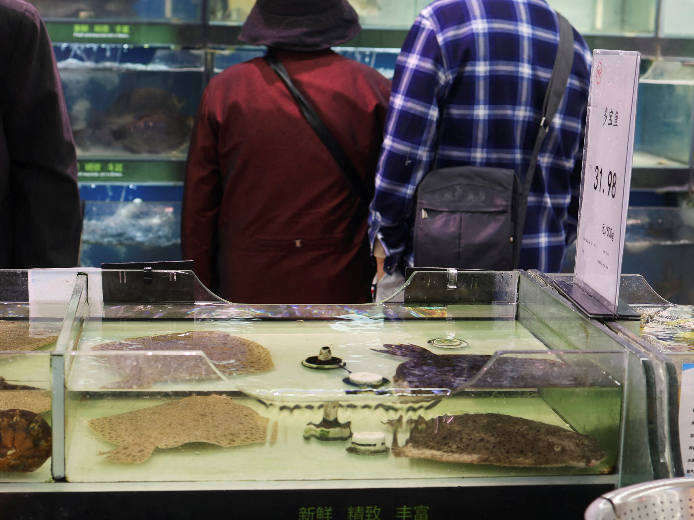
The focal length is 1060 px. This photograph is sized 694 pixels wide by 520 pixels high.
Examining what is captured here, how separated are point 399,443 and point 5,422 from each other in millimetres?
576

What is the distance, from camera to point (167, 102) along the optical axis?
4744 millimetres

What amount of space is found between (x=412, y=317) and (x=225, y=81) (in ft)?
4.62

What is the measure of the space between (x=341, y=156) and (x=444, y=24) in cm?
54

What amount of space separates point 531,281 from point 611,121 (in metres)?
0.48

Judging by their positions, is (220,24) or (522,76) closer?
(522,76)

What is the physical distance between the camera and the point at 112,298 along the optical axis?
6.90 feet

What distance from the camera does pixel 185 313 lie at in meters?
2.09

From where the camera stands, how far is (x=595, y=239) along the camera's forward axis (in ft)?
5.93

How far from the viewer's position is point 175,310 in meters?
2.09

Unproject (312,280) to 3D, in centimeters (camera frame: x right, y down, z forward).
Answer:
(-11, 7, 334)

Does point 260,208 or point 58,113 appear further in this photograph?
point 260,208

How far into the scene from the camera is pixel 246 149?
3234 mm

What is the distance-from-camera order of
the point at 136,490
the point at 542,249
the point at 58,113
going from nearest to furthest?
the point at 136,490 < the point at 58,113 < the point at 542,249

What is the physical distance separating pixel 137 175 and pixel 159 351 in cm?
308

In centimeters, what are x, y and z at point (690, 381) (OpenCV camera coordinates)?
(49, 17, 153)

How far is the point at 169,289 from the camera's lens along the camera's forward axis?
2120 mm

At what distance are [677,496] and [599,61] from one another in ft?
2.53

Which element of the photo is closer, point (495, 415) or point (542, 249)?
point (495, 415)

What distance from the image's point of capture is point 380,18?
4827 millimetres

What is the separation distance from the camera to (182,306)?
212cm

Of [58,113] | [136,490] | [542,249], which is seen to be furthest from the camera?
[542,249]

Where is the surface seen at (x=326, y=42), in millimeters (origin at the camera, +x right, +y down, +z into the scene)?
(-62, -654, 3191)
